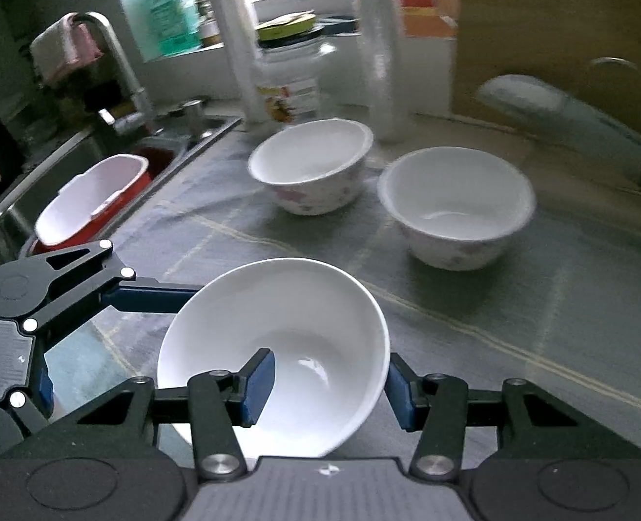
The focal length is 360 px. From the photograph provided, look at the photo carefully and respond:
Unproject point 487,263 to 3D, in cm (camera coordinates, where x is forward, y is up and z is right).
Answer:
(24.3, -0.2, 12.1)

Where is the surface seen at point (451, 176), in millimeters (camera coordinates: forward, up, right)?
(280, 70, 108)

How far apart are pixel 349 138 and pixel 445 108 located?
0.548ft

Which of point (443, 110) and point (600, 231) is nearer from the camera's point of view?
point (600, 231)

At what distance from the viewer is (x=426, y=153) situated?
27.5 cm

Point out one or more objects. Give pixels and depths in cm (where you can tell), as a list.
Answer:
- tap [127,70]: 51.5 cm
- sink [73,169]
- red-and-white tub [93,203]

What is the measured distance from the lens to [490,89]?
277 mm

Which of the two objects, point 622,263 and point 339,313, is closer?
point 339,313

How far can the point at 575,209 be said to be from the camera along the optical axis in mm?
277

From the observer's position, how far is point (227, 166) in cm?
42.7

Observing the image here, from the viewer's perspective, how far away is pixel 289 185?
0.925 ft

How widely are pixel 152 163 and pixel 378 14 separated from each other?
40.4 centimetres

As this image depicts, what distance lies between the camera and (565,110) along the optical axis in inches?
9.48

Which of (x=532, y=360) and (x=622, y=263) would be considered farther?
(x=622, y=263)

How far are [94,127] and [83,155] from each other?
85mm

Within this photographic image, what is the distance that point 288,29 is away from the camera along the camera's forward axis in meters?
0.346

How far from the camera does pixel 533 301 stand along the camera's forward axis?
0.751 ft

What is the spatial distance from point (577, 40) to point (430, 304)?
10.42 inches
